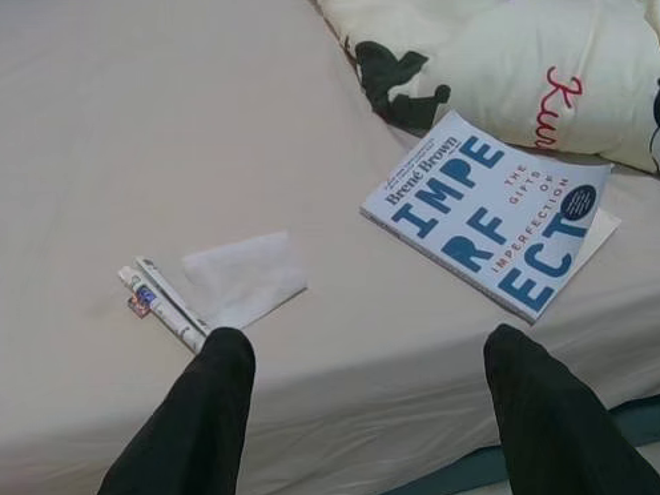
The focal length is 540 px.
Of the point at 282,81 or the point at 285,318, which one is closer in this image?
the point at 285,318

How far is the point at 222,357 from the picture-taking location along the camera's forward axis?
0.091 metres

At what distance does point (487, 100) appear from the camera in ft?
1.780

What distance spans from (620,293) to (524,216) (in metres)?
0.104

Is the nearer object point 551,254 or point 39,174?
point 551,254

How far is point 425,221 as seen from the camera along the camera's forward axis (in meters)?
0.499

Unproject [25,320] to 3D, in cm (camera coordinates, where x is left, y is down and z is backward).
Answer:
(26.6, 6.4, -46.7)

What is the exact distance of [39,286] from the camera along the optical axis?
19.29 inches

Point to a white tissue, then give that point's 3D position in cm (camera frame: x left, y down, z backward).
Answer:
[245,278], at (7.4, 2.7, -47.2)

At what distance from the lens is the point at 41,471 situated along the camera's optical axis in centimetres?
41.4

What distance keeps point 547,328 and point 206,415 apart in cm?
42.2

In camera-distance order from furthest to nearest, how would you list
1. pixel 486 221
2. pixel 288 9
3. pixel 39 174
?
pixel 288 9 > pixel 39 174 > pixel 486 221

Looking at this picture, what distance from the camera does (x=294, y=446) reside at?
1.495 ft

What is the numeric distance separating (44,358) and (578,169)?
0.481 meters

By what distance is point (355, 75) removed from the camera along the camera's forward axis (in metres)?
0.675

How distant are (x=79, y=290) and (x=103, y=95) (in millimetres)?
329

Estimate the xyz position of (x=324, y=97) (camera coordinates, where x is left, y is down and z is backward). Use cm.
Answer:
(0.8, -17.7, -64.6)

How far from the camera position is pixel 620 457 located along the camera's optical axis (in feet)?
0.225
